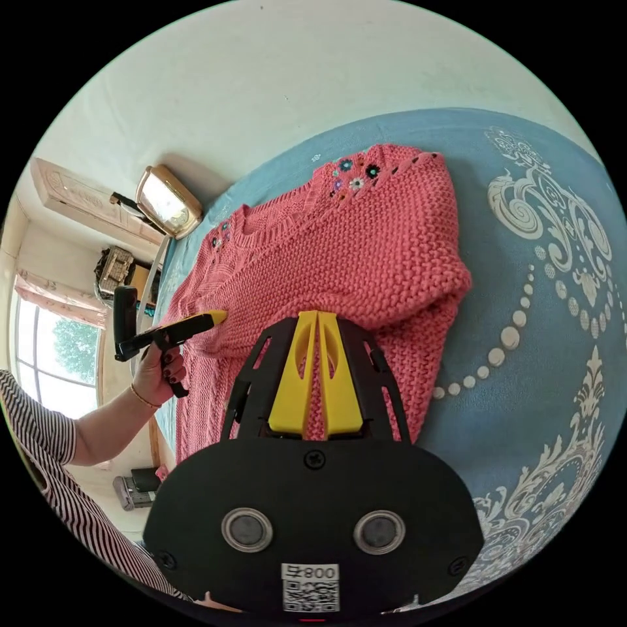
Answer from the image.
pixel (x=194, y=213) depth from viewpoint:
625 millimeters
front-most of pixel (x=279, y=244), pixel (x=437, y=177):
pixel (x=437, y=177)
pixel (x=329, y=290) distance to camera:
203 millimeters
